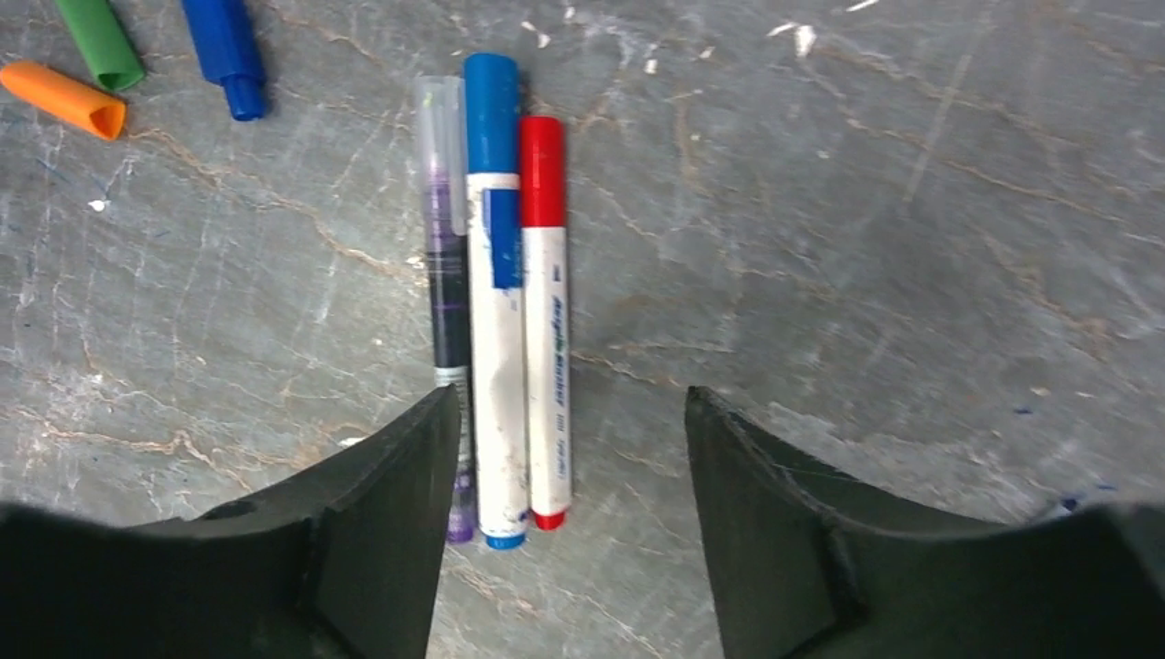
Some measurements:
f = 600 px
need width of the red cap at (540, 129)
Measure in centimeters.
1.2 centimeters
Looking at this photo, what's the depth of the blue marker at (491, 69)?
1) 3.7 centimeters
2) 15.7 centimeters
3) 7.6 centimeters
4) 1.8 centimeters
2
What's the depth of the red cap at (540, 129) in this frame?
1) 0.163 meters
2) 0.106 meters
1
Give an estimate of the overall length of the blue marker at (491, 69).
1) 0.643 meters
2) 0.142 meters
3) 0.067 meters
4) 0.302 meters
2
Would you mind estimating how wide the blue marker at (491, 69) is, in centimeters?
1.5 centimeters
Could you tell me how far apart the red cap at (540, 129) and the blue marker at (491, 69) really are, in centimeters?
2.0 centimeters
